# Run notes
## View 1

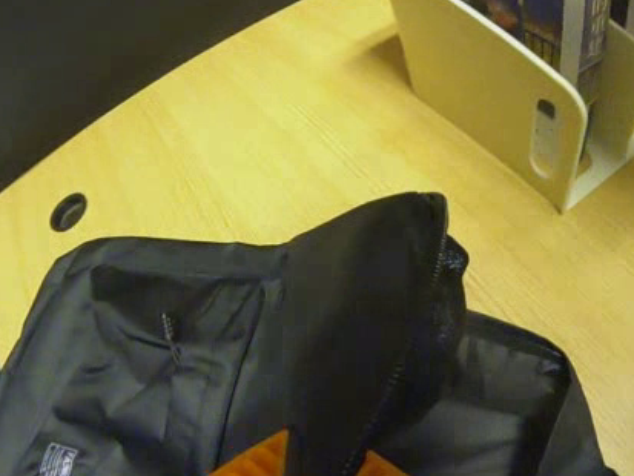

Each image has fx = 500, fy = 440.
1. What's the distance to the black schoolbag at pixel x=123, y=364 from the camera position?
33.4 centimetres, roughly.
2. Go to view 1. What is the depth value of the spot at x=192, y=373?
I'd say 32.1 centimetres.
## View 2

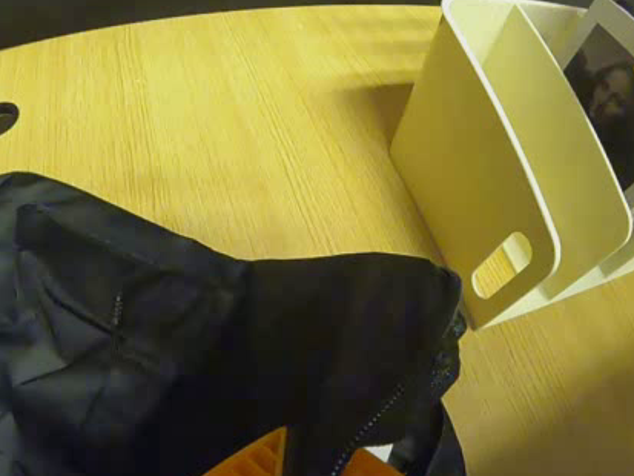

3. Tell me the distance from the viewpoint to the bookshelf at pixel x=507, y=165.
31.1 centimetres.
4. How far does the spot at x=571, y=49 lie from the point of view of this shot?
I'd say 39.1 centimetres.
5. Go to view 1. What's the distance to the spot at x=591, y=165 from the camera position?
Close to 39.4 centimetres.
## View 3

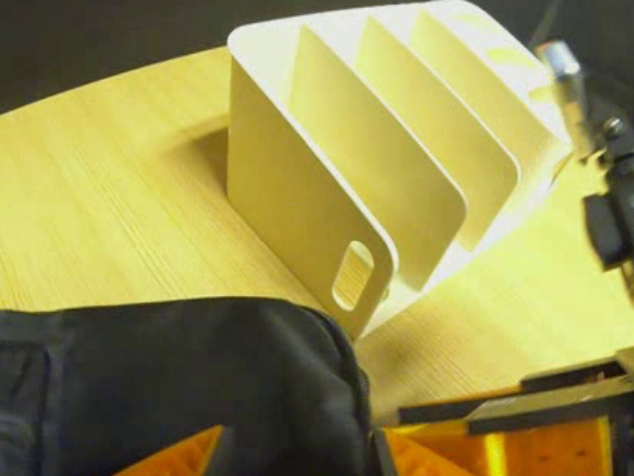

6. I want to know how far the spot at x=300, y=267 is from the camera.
Its depth is about 44.0 centimetres.
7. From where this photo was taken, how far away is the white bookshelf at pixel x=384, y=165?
Roughly 40.9 centimetres.
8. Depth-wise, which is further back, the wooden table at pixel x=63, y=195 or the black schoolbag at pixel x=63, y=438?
The wooden table is further away.
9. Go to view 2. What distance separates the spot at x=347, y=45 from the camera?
About 58.8 centimetres from the camera.
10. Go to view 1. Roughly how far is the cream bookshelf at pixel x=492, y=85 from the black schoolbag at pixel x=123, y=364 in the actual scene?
37.2 centimetres
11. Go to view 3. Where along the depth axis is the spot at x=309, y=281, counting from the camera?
The spot at x=309, y=281 sits about 44.0 centimetres away.
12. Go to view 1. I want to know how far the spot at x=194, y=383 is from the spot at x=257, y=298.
Just about 8.2 centimetres.
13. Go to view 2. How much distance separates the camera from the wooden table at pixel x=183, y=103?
It's 50.1 centimetres away.
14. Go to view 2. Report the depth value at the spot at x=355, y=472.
That's 11.4 centimetres.
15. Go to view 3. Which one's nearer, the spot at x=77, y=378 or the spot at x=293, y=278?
The nearer one is the spot at x=77, y=378.
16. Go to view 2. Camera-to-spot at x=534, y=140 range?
That's 38.8 centimetres.
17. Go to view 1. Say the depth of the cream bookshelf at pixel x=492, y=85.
About 35.3 centimetres from the camera.
